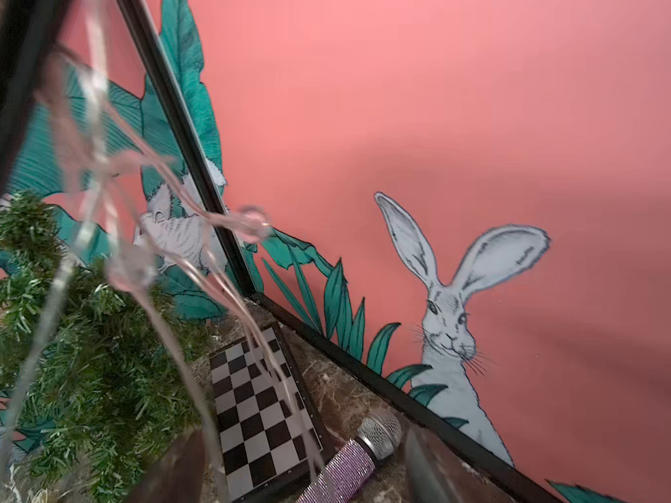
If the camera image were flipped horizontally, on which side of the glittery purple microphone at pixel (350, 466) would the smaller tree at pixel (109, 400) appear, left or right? right
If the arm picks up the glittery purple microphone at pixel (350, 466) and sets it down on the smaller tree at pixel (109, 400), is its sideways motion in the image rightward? no
